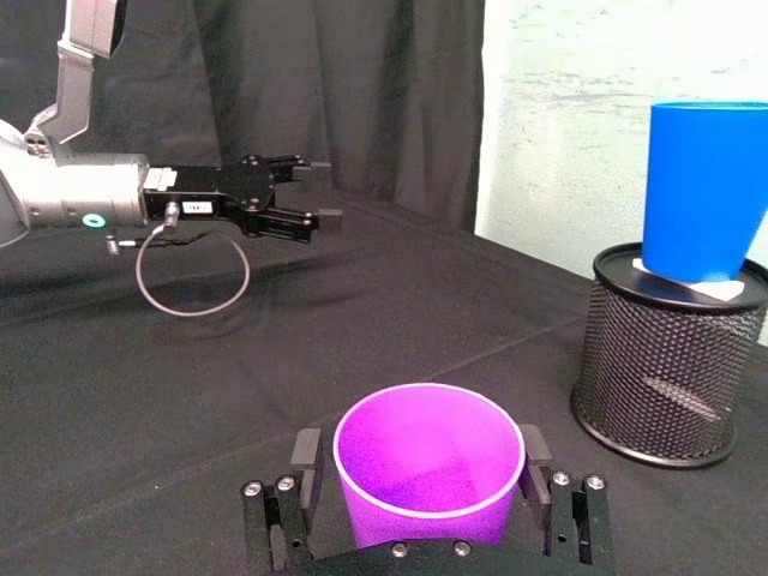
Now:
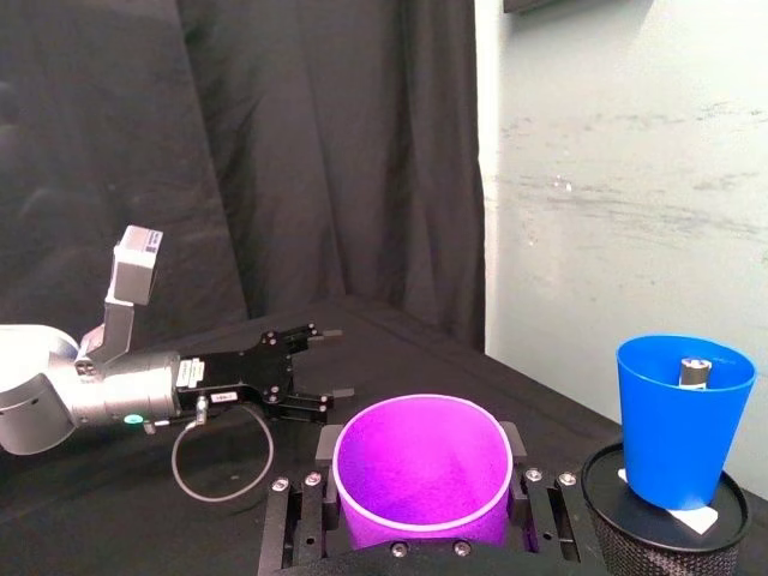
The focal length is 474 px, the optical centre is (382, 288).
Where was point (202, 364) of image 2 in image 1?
[174, 173]
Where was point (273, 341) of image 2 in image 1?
[254, 162]
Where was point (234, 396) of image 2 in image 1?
[209, 208]
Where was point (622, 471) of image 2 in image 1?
[637, 260]
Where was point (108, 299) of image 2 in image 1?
[62, 43]
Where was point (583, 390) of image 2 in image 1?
hidden
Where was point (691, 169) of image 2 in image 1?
[712, 50]
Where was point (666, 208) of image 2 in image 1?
[679, 97]
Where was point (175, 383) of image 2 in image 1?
[143, 185]
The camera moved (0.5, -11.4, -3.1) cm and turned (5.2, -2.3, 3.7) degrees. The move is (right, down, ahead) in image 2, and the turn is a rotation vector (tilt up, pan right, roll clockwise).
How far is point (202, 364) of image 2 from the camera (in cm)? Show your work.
Same point in image 1: (174, 173)
Lens distortion: small
Corrected for the turn = (174, 173) rotated by (-5.2, 2.3, -3.7) degrees = (194, 232)
Shift in y = 232 - 364 = -132 px
Pixels from centre = 232 - 288 = -56 px
Depth = (focal length · move down - pixels from centre · move ahead) / shift = (474 · (-11.4) - (-56) · (-3.1)) / (-132) = (-5403.6 - 173.6) / (-132) = -5577.2 / (-132) = 42.3 cm
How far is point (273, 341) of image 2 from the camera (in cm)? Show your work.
Same point in image 1: (254, 162)
Lens distortion: small
Corrected for the turn = (254, 162) rotated by (-5.2, 2.3, -3.7) degrees = (270, 216)
Shift in y = 216 - 341 = -125 px
Pixels from centre = 216 - 288 = -72 px
Depth = (focal length · move down - pixels from centre · move ahead) / shift = (474 · (-11.4) - (-72) · (-3.1)) / (-125) = (-5403.6 - 223.2) / (-125) = -5626.8 / (-125) = 45.0 cm
